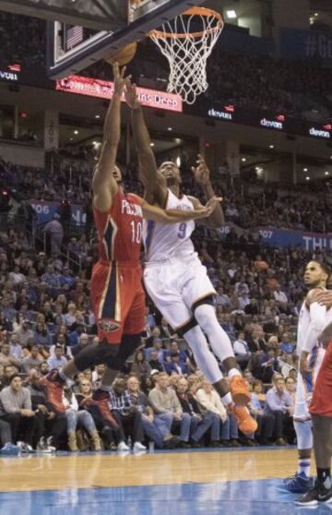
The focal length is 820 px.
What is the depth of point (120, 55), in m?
6.734
